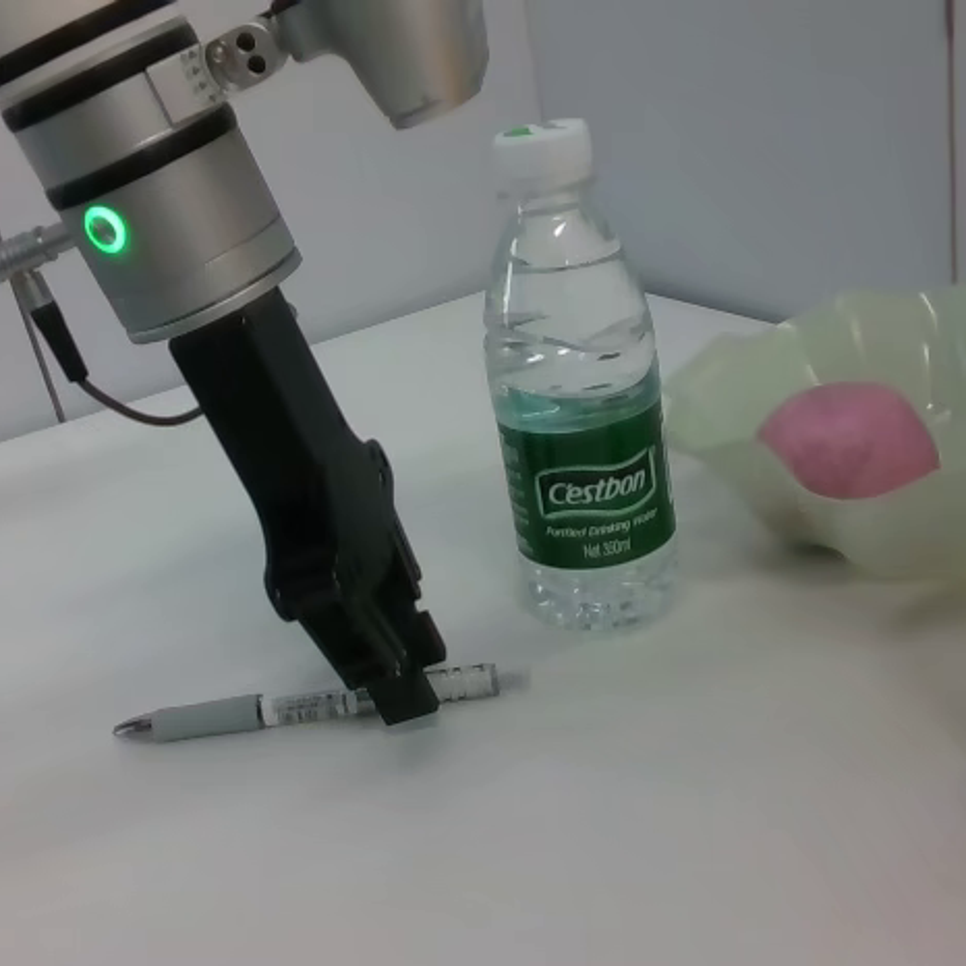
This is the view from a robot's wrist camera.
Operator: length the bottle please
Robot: 18 centimetres.
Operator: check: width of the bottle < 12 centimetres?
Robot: Yes.
